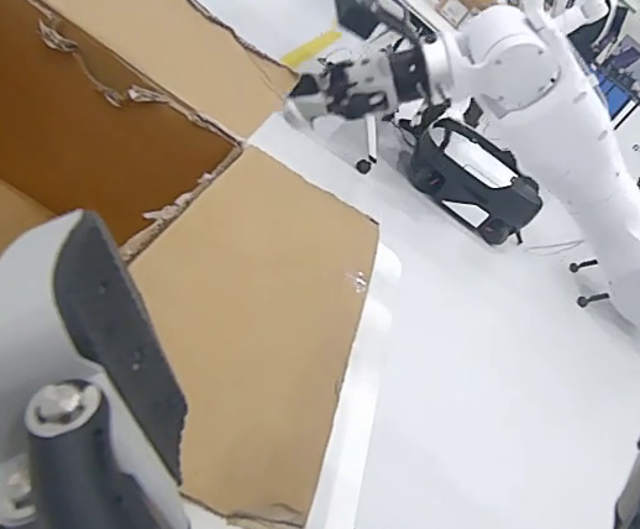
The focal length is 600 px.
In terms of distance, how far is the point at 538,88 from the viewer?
0.59m

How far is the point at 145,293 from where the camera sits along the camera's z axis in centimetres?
28.6

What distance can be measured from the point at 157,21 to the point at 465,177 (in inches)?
97.37

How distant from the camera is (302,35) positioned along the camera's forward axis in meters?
3.91

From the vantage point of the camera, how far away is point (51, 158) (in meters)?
0.51

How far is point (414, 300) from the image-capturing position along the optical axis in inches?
90.25

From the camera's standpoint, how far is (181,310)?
0.944ft

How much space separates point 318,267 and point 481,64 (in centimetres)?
34.3

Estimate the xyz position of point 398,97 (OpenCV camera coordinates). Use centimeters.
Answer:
(8.5, -18.0, 62.1)

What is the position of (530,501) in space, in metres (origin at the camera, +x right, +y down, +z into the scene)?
(0.637, 0.720, 1.752)

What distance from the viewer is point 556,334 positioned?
8.875 feet

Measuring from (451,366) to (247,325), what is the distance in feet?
6.22

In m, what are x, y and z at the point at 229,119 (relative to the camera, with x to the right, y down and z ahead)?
(-0.073, -0.119, 0.485)

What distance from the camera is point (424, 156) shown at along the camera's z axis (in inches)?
114.42

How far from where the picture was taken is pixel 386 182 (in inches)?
114.74
